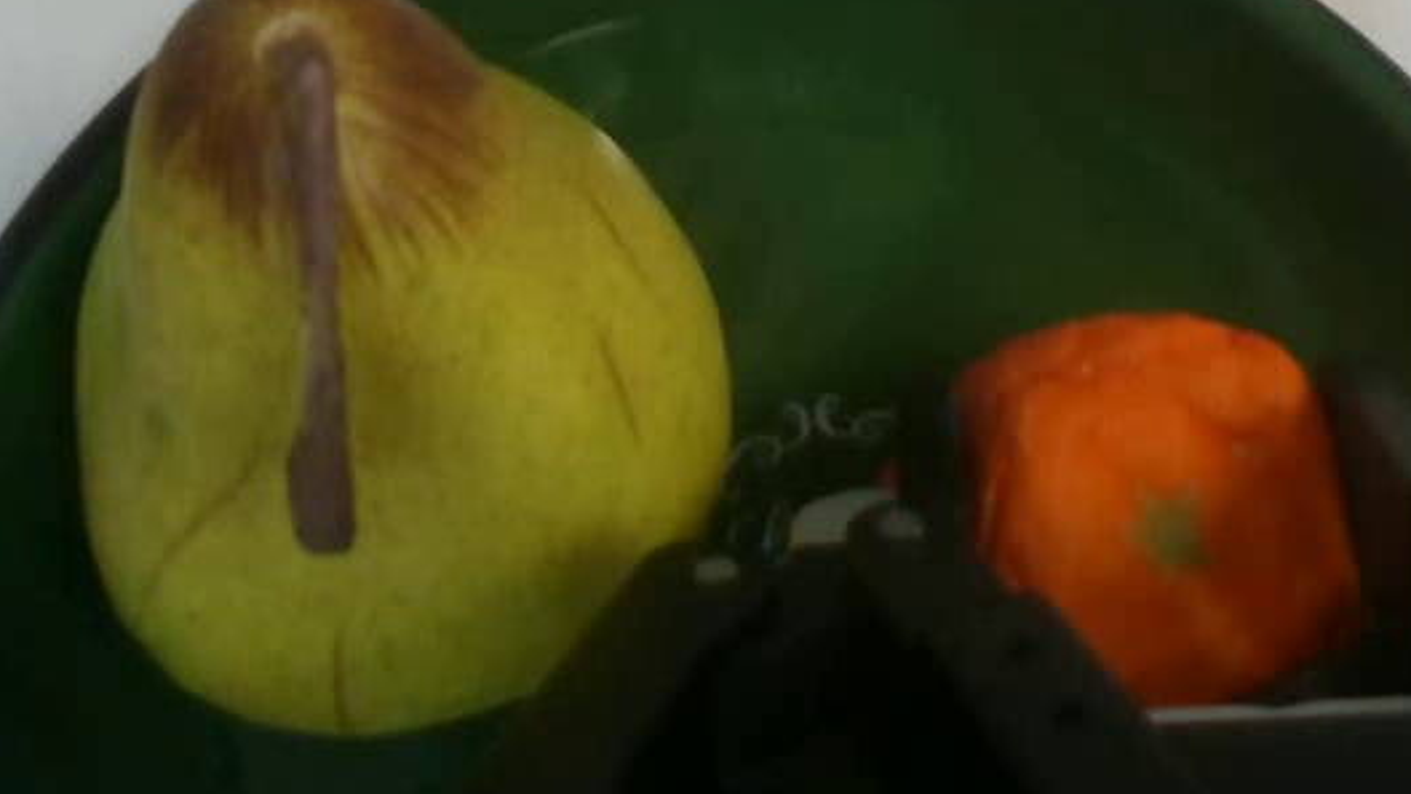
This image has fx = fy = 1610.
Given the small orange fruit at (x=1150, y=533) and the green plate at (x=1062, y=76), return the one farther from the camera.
The green plate, it's more distant.

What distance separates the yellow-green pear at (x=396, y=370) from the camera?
Close to 15.0 centimetres.

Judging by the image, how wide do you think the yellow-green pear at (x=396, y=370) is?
7.4 centimetres or so.

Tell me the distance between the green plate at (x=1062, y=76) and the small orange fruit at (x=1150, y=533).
That's roughly 10.3 centimetres.

